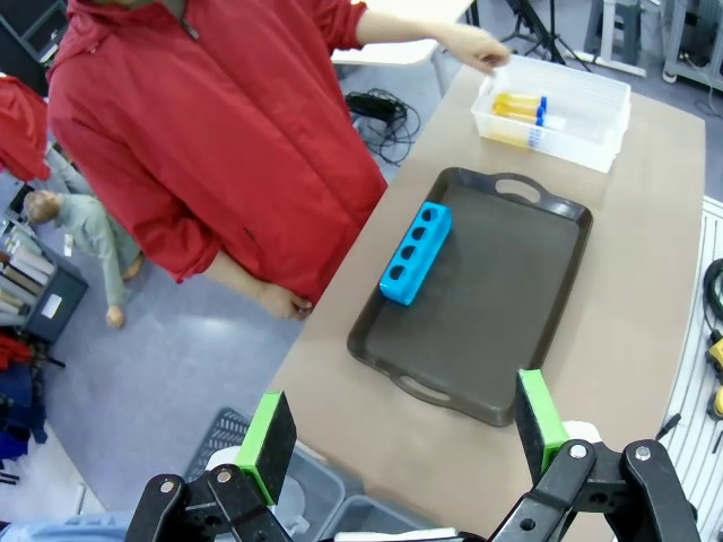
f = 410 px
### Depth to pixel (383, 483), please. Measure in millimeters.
Somewhere near 555 millimeters.

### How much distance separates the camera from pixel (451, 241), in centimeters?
68.9 centimeters.

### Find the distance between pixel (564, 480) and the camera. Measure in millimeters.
It's roughly 76 millimeters from the lens.

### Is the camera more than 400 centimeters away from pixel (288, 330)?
no

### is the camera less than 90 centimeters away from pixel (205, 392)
no

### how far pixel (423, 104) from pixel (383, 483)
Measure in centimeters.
roughly 202.0 centimeters

